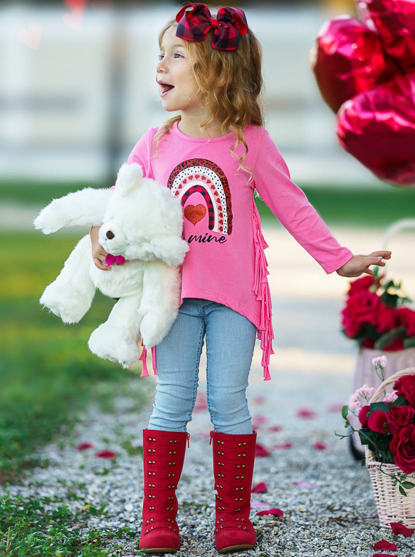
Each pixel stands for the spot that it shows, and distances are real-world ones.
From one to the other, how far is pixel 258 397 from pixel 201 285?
394cm

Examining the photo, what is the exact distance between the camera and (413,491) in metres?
4.41

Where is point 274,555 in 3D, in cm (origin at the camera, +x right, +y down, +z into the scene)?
(19, 79, 410)

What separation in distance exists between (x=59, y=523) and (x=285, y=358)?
204 inches

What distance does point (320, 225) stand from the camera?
4.15 metres

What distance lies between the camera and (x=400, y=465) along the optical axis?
421cm

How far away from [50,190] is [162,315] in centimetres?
2178

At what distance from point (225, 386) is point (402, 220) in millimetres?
1828

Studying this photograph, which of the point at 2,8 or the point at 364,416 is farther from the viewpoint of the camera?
the point at 2,8

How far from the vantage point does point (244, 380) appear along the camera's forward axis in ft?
13.6

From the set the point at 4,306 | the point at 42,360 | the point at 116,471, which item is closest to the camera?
the point at 116,471

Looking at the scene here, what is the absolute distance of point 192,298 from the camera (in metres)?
4.09

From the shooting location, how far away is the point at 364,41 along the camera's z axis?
16.5 ft

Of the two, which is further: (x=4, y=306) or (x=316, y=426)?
(x=4, y=306)

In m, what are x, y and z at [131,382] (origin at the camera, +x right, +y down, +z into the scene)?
(-0.44, 0.60, 8.32)

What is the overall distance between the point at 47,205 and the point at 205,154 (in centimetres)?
52

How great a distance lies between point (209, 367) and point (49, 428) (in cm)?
246

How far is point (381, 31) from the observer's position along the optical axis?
4.93 meters

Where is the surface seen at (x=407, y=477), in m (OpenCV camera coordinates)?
(0.61, 0.60, 4.38)

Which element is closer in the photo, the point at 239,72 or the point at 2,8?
the point at 239,72

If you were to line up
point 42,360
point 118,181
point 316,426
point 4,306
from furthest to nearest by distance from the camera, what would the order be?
point 4,306 → point 42,360 → point 316,426 → point 118,181

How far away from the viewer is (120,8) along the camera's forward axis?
2092 centimetres

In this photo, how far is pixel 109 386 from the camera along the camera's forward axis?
26.5 feet
